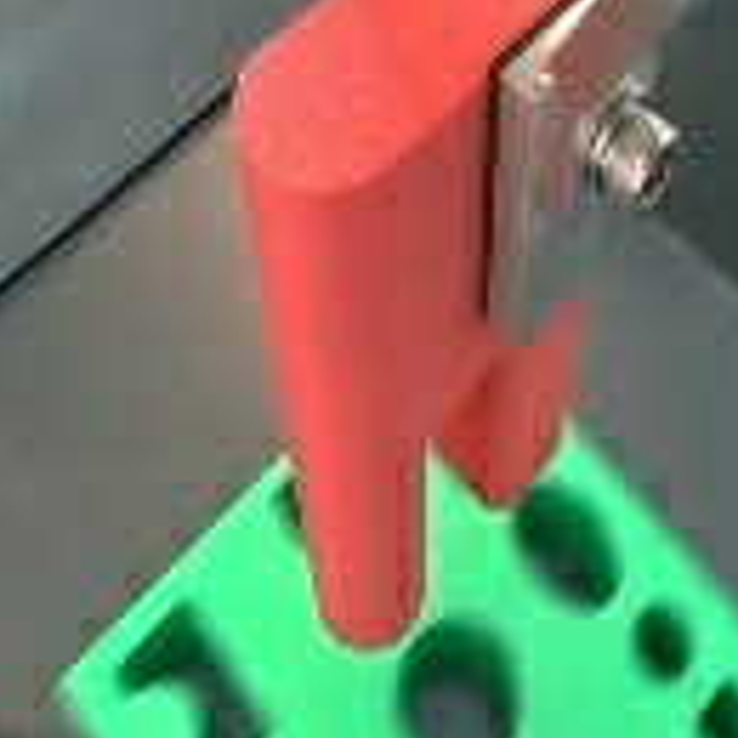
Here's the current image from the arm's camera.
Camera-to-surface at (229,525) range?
16.0 inches
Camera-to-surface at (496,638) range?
15.0 inches
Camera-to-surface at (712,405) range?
19.1 inches
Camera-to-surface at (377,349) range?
5.0 inches
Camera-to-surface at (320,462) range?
5.7 inches
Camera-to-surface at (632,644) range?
15.9 inches
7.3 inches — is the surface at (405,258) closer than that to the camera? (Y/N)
Y
